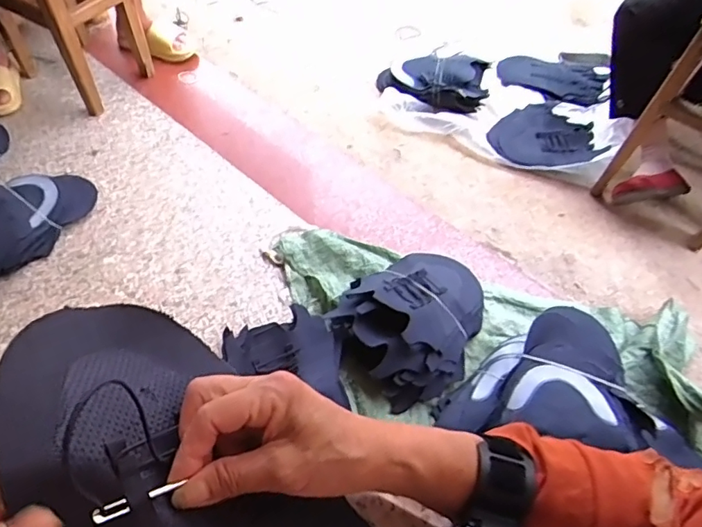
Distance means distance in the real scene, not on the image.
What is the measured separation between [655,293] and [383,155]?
676 millimetres

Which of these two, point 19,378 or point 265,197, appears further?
point 265,197

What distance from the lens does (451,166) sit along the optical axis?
134.5cm

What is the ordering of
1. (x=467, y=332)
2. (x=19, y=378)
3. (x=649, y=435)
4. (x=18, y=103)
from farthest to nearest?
(x=18, y=103)
(x=467, y=332)
(x=649, y=435)
(x=19, y=378)

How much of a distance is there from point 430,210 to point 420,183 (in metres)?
0.072

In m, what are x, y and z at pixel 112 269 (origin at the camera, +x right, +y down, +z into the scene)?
(-0.475, 0.011, 1.011)

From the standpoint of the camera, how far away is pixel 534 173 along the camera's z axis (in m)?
1.313

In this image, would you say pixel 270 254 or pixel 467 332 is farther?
pixel 270 254

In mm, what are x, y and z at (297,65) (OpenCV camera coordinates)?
(-150, -556, 1453)

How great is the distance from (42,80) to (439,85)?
1.053 m

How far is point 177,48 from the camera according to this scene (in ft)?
4.660

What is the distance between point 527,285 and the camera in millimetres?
1074

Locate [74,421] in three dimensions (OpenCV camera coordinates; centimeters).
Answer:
(-15.3, 8.7, 28.0)

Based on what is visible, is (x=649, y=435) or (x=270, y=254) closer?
(x=649, y=435)

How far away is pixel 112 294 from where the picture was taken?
0.955 meters

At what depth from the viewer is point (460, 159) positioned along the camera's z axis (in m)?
1.349

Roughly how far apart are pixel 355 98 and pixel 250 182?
1.353 ft

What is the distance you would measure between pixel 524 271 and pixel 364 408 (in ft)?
1.497

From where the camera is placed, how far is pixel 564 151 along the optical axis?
1367 millimetres

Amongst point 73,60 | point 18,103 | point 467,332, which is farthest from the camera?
point 18,103

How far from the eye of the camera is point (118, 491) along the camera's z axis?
0.887ft

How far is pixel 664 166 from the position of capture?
1.334m

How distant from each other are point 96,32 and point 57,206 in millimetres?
774
